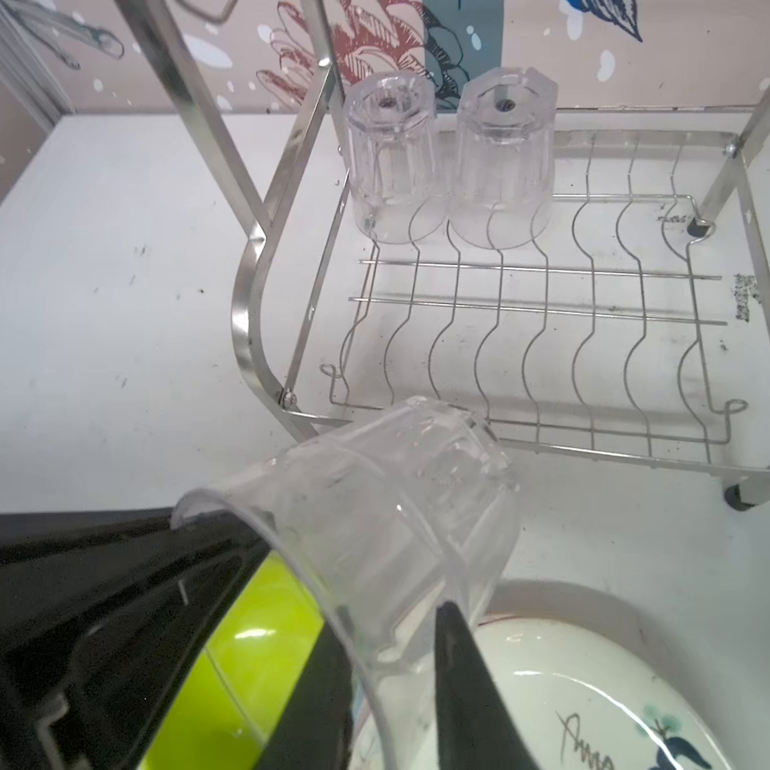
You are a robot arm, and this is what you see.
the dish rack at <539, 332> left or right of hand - right
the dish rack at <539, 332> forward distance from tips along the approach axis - 283 mm
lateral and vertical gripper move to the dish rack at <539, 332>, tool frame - 128 mm to the right, then 45 mm down
